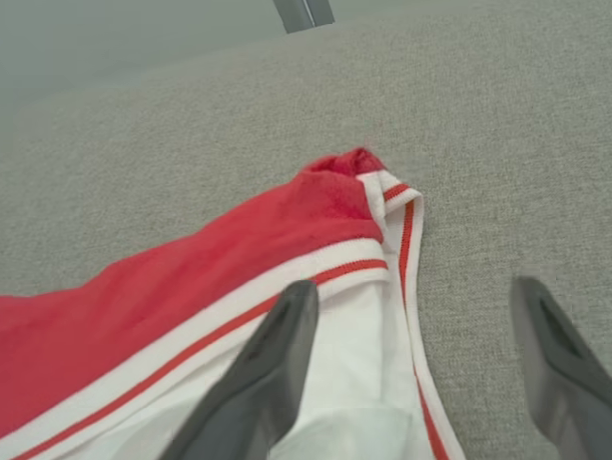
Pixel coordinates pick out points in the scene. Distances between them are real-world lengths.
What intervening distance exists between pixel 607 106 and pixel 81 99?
390 millimetres

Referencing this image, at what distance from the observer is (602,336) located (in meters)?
0.141

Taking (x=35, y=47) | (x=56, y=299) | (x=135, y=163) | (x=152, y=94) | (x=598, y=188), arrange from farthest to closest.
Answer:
(x=35, y=47)
(x=152, y=94)
(x=135, y=163)
(x=56, y=299)
(x=598, y=188)

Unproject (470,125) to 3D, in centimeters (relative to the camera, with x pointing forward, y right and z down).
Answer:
(22.8, 7.9, -5.0)

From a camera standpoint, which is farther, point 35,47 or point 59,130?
point 35,47

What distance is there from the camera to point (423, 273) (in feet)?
0.596

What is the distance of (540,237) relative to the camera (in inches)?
6.78

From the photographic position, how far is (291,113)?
292 mm

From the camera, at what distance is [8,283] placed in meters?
0.274

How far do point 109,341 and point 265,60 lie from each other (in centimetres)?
22.7

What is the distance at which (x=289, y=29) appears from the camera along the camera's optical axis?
2.293 feet

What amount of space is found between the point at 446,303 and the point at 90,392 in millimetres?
141

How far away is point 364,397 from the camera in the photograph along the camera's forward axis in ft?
0.517

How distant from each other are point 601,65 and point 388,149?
0.117 m

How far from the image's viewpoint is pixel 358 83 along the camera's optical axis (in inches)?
11.49

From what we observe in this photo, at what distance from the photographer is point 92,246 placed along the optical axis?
0.888 feet

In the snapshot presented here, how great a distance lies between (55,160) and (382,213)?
0.254m

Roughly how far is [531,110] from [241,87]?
0.193 metres

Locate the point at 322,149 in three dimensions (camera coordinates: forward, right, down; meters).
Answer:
(0.256, 0.009, -0.041)

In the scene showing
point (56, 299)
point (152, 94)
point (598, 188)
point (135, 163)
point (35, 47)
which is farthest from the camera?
point (35, 47)

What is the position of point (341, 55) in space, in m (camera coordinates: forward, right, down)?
(0.326, 0.024, -0.113)

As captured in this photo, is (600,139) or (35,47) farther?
(35,47)

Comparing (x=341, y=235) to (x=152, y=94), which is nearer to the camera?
(x=341, y=235)
